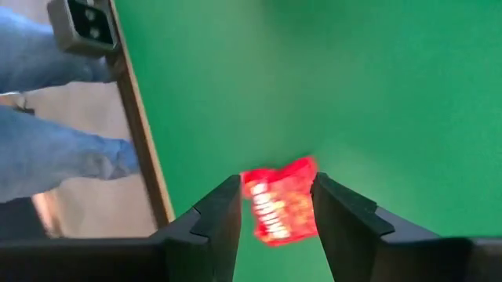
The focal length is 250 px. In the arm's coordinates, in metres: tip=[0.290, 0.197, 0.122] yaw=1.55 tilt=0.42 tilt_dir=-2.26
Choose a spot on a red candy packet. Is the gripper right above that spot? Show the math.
Red candy packet: pixel (276, 188)
Where the gripper would land: (314, 148)
Offset right in the picture: about -0.030 m
Offset up in the picture: about -0.035 m
Picture right, in the arm's axes = (cos(yaw), sin(yaw)) = (cos(1.55), sin(1.55)) = (0.021, 1.000)
Picture up, in the arm's axes = (-sin(yaw), cos(yaw)) = (-1.000, 0.021)
Move = offset right * picture right + offset up * picture up = -0.030 * (0.021, 1.000) + (-0.035) * (-1.000, 0.021) = (0.034, -0.031) m
New position = tip + move = (0.290, 0.197) + (0.034, -0.031) = (0.324, 0.166) m
Length of the move = sqrt(0.034^2 + (-0.031)^2) = 0.046 m
Lined up (within 0.02 m)? 0.046 >= 0.02, so no
